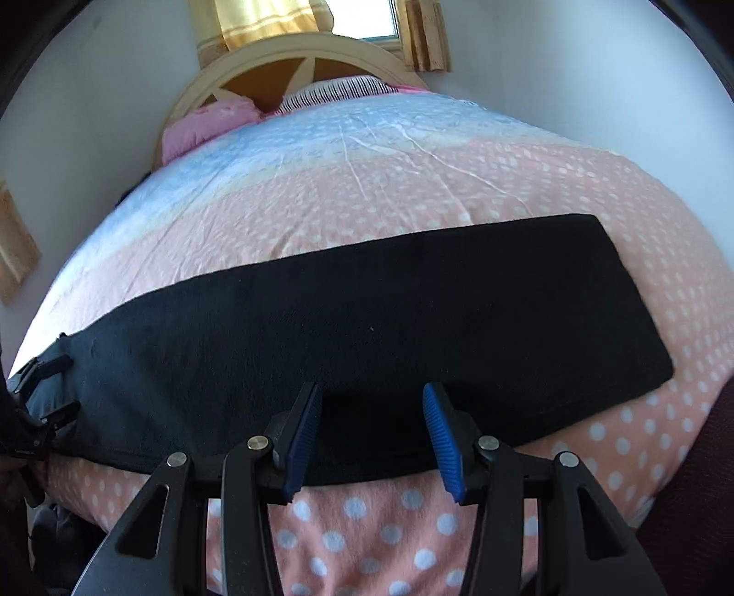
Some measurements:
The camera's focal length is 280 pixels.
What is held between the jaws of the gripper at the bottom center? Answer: nothing, the jaws are open
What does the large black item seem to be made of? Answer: fabric
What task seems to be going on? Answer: A piece of black fabric laid out on a bed is being handled, perhaps to fold it.
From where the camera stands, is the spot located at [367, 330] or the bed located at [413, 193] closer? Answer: the spot located at [367, 330]
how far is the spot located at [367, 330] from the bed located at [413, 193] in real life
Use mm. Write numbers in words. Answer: one hundred sixty-seven millimetres
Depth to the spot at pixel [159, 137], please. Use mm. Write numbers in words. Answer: one thousand two hundred twenty-five millimetres
